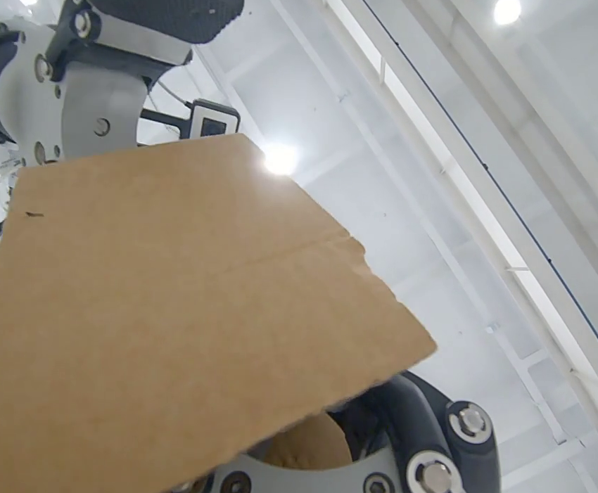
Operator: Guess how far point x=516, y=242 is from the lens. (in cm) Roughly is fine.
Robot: 400 centimetres
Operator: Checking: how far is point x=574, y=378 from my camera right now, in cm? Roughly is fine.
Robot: 417 centimetres
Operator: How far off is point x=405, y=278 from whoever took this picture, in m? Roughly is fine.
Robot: 5.36 metres
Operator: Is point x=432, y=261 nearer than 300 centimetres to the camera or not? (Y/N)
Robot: N
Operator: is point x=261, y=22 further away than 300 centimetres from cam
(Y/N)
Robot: Y
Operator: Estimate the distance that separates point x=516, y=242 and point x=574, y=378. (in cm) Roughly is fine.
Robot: 206 centimetres
